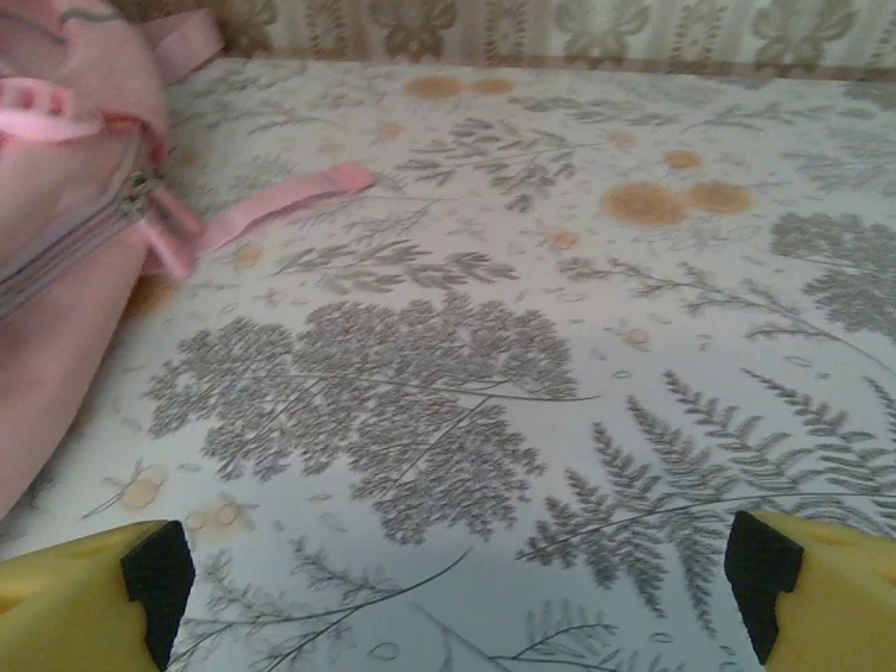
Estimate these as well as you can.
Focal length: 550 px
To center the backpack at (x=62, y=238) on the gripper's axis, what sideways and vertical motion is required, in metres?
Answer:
Move the gripper 0.139 metres left and 0.021 metres up.
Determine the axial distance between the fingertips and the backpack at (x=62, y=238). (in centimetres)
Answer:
12.1 centimetres.
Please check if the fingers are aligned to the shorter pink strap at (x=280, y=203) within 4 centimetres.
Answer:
no
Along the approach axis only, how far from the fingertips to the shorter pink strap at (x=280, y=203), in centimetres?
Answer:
20.4 centimetres.
